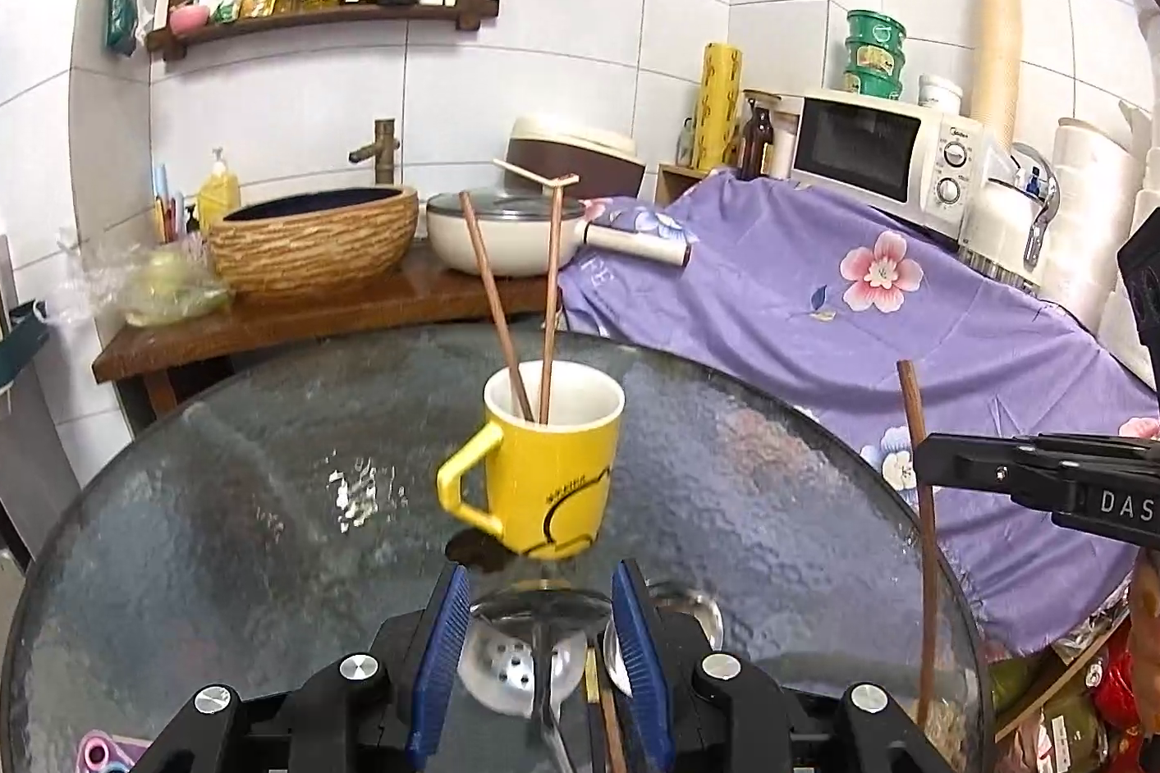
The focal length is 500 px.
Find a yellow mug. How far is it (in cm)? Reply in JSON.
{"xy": [548, 457], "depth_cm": 27.8}
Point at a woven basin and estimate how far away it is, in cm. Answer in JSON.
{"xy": [314, 235], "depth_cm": 63.3}
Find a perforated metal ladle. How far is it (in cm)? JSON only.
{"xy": [515, 662], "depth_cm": 23.9}
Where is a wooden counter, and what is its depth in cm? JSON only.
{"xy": [281, 326], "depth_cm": 65.5}
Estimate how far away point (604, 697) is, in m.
0.239
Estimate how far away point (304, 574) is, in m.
0.297
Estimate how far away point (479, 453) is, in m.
0.282
